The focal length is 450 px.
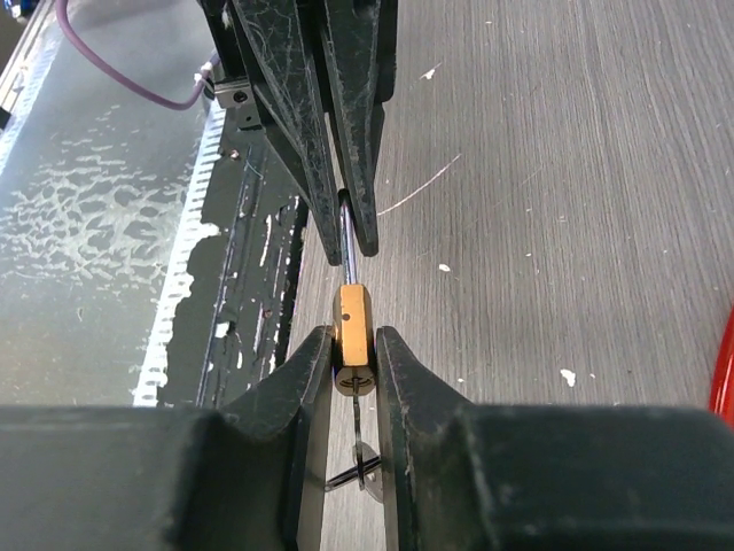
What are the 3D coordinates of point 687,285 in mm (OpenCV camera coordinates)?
(191, 3, 261)

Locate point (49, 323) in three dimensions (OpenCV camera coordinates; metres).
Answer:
(-0.308, 0.042, 0.441)

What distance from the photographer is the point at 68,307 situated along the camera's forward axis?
0.44 meters

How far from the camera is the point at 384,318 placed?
1.051 feet

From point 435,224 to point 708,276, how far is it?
0.558 feet

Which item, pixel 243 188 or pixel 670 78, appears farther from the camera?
pixel 243 188

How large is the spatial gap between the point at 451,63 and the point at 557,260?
0.21m

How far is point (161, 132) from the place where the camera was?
502mm

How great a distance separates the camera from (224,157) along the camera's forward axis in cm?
44.6

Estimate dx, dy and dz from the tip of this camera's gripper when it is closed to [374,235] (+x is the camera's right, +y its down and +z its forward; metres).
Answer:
(0.007, -0.033, 0.008)

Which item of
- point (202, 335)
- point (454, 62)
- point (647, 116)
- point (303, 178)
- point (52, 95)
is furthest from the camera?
point (52, 95)

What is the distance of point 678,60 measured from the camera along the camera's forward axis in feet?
1.04

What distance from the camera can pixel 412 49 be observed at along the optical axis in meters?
0.42

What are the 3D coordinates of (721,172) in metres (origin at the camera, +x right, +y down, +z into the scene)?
(0.225, -0.067, 0.278)

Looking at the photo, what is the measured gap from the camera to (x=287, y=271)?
0.37 m

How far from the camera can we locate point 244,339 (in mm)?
355

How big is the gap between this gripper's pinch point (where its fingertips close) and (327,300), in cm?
19.5

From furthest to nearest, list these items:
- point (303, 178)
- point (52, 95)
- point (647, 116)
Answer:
point (52, 95)
point (647, 116)
point (303, 178)

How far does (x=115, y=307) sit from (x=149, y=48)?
377 millimetres

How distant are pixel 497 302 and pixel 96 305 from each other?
1.201 ft

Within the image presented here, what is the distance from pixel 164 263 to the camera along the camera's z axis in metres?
0.42

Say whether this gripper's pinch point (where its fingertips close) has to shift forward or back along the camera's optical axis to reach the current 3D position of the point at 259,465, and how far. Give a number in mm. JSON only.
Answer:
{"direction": "back", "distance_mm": 101}

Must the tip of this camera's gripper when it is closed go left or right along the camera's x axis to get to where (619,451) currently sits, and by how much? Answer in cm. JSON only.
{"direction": "right", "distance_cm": 2.1}

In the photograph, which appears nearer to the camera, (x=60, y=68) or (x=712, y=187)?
(x=712, y=187)

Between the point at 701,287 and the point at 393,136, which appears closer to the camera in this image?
the point at 701,287

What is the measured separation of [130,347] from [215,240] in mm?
119

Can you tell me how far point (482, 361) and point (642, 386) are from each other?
0.09 metres
